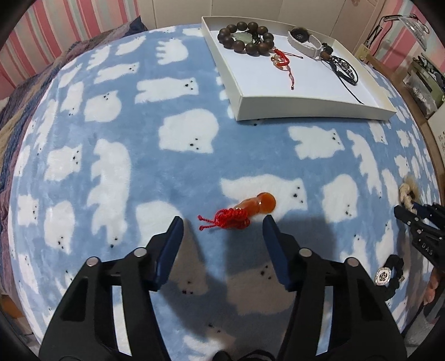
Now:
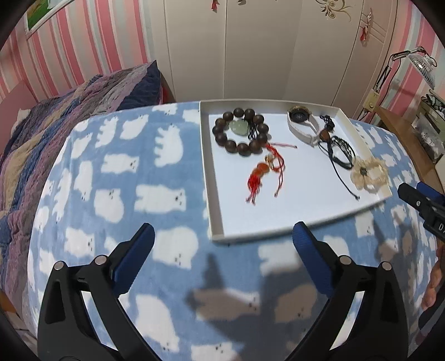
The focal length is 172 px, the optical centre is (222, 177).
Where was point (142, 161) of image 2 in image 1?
[143, 63]
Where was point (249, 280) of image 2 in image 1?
[287, 162]
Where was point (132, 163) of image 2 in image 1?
[131, 67]
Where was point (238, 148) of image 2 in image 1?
[247, 48]
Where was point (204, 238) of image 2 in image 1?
[224, 118]
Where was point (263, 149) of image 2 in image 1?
[270, 53]
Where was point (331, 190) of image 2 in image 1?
[341, 94]
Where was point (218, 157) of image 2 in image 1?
[227, 55]
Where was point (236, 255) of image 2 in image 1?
[266, 134]
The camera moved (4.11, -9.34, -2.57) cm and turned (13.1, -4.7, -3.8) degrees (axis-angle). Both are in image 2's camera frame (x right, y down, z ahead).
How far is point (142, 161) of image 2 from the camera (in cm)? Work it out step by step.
Match in image 1: (143, 63)
Lens distortion: too large to triangulate
Depth by eye ≈ 25.0 cm
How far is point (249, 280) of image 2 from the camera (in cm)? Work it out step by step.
Match in image 1: (287, 162)
Lens distortion: too large to triangulate
Depth by eye ≈ 17.1 cm
